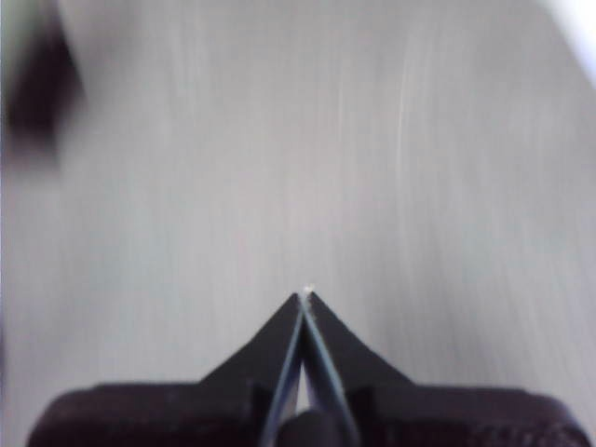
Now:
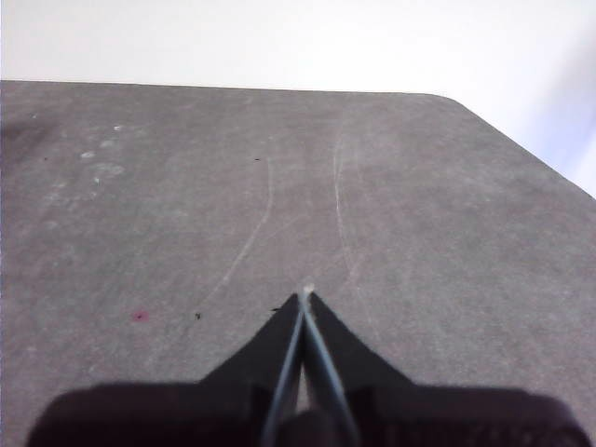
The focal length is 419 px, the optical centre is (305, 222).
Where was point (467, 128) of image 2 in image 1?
[552, 51]
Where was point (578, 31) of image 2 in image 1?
out of view
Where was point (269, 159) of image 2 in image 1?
[343, 90]
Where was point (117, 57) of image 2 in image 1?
out of view
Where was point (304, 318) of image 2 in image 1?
on the gripper
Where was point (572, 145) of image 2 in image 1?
out of view
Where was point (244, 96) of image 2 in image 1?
out of view
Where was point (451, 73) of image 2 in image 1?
out of view
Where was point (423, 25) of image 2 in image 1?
out of view
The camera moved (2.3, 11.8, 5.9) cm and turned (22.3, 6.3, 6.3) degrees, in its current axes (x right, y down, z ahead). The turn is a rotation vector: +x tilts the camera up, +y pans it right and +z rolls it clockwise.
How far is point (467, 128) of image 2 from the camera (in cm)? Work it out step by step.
Match in image 1: (552, 51)
Lens distortion: small
With the camera's turn undone = (552, 51) rotated by (-22.3, -6.3, -6.3) degrees = (467, 207)
Disparity in y = 207 − 128 = 79 px
Pixels from centre = 207 − 222 = -15 px
Depth = (focal length × move down − pixels from centre × move ahead) ÷ disparity = (419 × 11.8 − (-15) × 5.9) ÷ 79 = (4944.2 − (-88.5)) ÷ 79 = 5032.7 ÷ 79 = 63.7 cm
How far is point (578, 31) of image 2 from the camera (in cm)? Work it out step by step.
Match in image 1: out of view, so can't triangulate
Depth ≈ 71.7 cm
